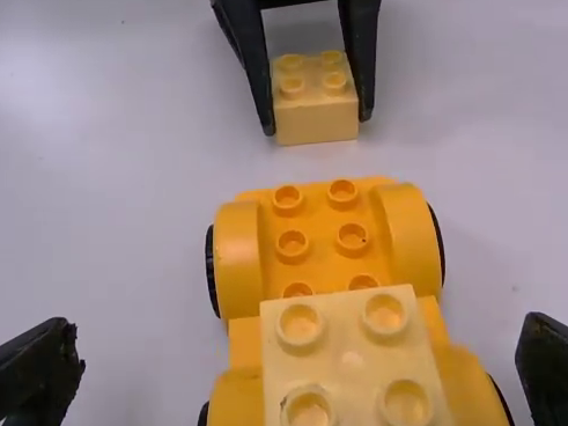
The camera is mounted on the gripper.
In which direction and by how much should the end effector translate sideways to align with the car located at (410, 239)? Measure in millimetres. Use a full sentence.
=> The lateral move that lines the hand up with the car located at (410, 239) is 27 millimetres right.
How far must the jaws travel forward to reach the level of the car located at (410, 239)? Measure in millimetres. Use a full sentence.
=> The forward offset of the car located at (410, 239) from the gripper's fingertips along the gripper's axis is 23 millimetres.
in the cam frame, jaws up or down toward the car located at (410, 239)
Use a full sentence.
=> Pointing the TCP at the car located at (410, 239) means moving it in the image up.
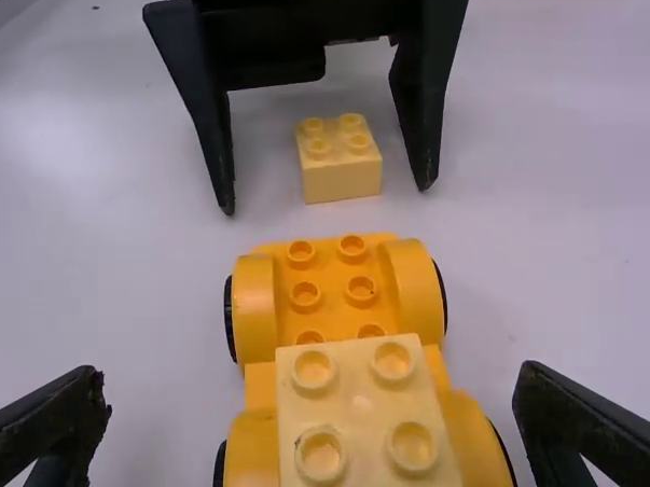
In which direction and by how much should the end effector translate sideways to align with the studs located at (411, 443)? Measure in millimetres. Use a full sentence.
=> The lateral move that lines the hand up with the studs located at (411, 443) is 18 millimetres right.
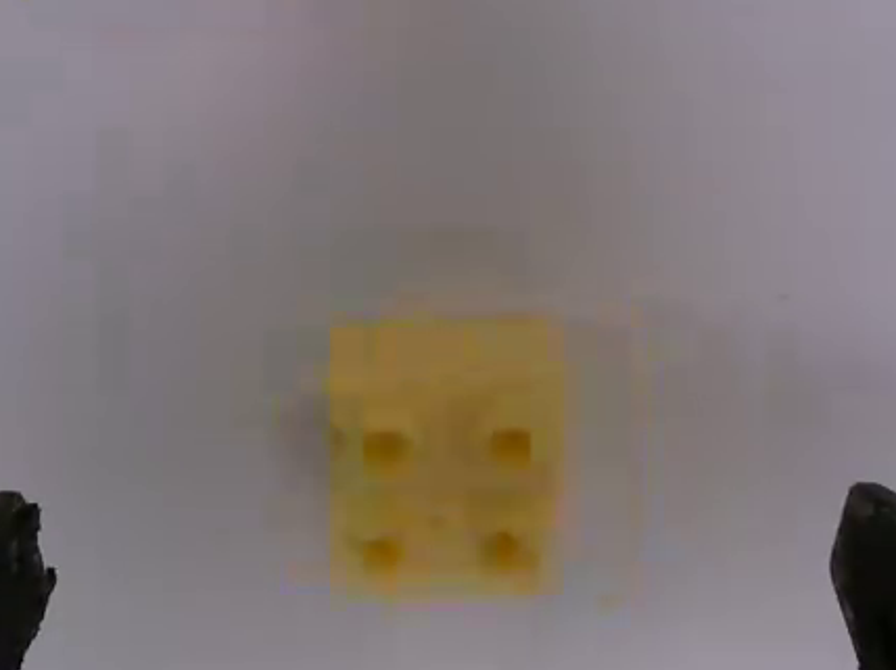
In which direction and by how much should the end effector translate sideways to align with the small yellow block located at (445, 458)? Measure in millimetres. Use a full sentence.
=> The lateral move that lines the hand up with the small yellow block located at (445, 458) is 1 millimetre right.
